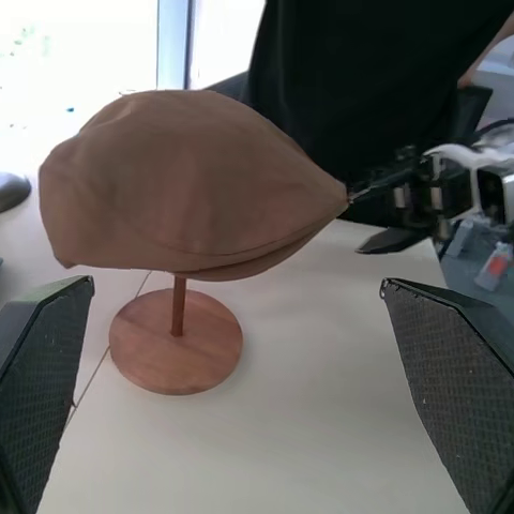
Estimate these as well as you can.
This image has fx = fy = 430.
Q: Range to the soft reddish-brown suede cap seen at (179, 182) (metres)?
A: 0.272 metres
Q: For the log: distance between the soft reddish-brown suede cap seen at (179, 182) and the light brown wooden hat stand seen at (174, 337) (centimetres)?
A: 20.5 centimetres
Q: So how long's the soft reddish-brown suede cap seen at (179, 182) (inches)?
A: 8.3 inches
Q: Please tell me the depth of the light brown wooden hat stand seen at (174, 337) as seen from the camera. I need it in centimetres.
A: 43.2 centimetres
